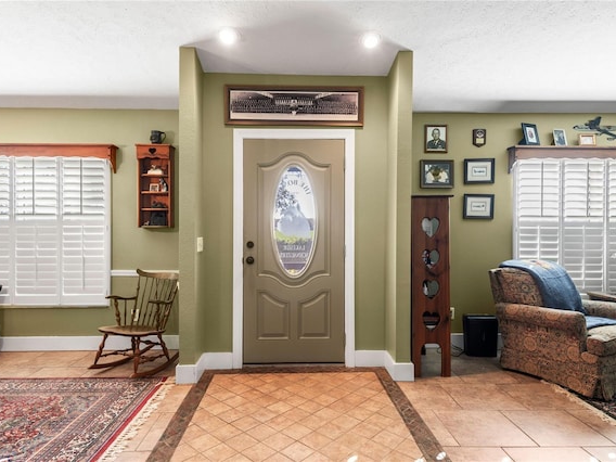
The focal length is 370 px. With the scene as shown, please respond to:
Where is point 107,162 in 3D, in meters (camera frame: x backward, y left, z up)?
(-4.02, 2.23, 0.77)

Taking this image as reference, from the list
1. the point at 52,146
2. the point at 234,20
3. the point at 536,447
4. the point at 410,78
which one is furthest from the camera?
the point at 52,146

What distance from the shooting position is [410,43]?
3.03 meters

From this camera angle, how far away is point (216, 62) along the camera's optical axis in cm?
326

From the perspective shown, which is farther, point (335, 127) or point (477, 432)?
point (335, 127)

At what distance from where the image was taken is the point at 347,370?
3424mm

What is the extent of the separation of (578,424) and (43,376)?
4.23 m

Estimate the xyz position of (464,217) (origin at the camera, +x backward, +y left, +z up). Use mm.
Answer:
(-4297, -1803, 156)

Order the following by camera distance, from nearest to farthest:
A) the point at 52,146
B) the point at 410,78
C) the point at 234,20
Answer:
1. the point at 234,20
2. the point at 410,78
3. the point at 52,146

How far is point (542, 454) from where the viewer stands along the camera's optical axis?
7.09 ft

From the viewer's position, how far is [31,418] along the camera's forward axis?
249 cm

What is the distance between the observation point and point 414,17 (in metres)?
2.67

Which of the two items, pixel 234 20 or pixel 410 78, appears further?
pixel 410 78

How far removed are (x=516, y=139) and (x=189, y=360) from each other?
424 centimetres

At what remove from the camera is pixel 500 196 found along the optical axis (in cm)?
431

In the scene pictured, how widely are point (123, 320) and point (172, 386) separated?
144cm

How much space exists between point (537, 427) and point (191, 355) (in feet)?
8.49

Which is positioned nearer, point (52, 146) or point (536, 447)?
point (536, 447)

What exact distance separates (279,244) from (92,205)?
7.29 ft

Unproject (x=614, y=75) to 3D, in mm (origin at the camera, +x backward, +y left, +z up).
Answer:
(-3595, -2913, 1482)

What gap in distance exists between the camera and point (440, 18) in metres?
2.68

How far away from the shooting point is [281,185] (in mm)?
3538

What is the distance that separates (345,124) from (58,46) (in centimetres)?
252
